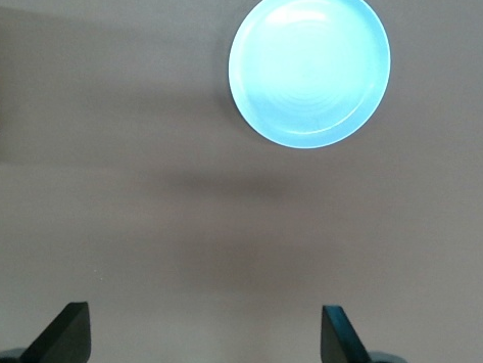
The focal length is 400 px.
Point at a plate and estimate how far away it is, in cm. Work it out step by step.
Location: (308, 61)
Opposite edges: (229, 65), (389, 65)
Span in pixels = 389 - 229 = 160 px
Actual span ≈ 18.7 cm
Depth = focal length × actual span / span in pixels = 400 × 18.7 / 160 = 46.8 cm
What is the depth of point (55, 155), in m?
0.503
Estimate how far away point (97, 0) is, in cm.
44.5
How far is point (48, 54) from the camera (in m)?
0.463
